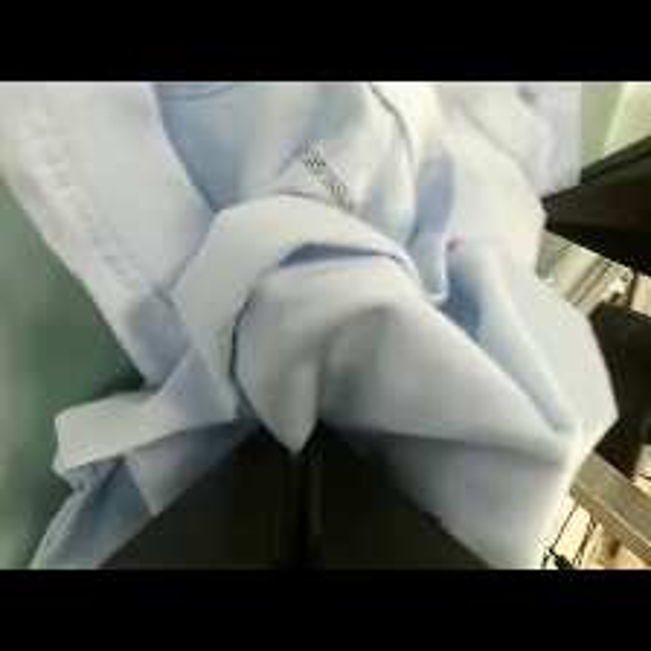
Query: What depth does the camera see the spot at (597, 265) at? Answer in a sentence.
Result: The depth at the spot at (597, 265) is 547 mm.
